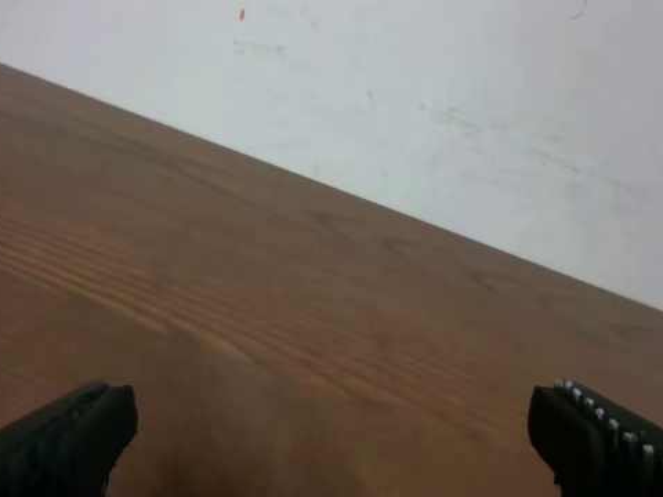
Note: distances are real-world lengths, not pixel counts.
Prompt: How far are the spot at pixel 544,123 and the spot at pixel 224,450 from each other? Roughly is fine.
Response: approximately 51 centimeters

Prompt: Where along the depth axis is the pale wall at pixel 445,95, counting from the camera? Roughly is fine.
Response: approximately 55 centimeters

